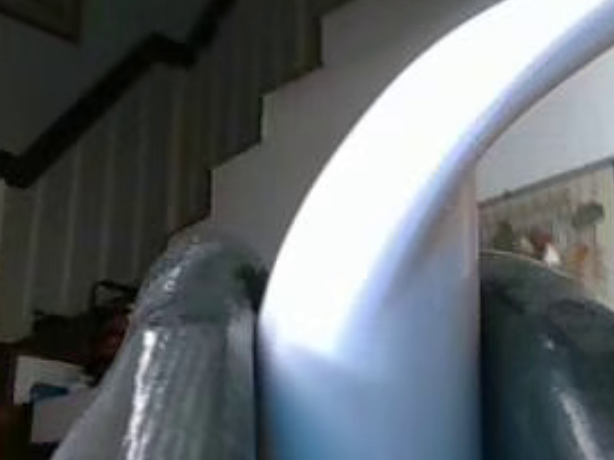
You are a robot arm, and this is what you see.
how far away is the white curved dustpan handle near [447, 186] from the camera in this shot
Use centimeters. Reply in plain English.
The distance between the lens and the white curved dustpan handle near [447, 186] is 7.4 cm.
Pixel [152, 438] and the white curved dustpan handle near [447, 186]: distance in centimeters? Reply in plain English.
As the crow flies, pixel [152, 438] to the white curved dustpan handle near [447, 186] is 3.0 cm.
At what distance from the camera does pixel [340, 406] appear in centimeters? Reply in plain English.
Looking through the camera, pixel [340, 406] is about 7.3 cm away.
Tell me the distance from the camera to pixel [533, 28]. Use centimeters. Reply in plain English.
The photo places pixel [533, 28] at a depth of 7.7 cm.
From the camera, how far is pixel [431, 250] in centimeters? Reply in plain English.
The camera depth at pixel [431, 250] is 7.3 cm.
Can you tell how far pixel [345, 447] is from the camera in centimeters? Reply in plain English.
From the look of it, pixel [345, 447] is 7.4 cm from the camera.
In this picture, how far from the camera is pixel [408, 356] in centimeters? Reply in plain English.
The camera is separated from pixel [408, 356] by 7.3 cm.
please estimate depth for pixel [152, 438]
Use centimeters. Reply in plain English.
Pixel [152, 438] lies at roughly 6.0 cm from the camera.
